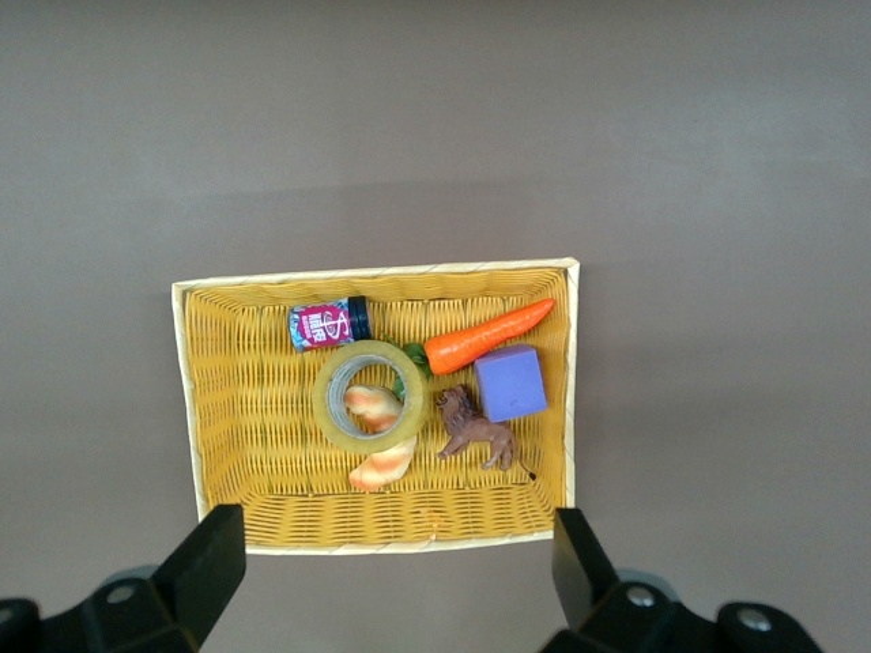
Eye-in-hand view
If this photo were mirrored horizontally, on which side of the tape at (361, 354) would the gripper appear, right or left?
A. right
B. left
B
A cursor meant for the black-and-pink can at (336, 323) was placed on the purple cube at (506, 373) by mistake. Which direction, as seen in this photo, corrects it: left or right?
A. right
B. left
B
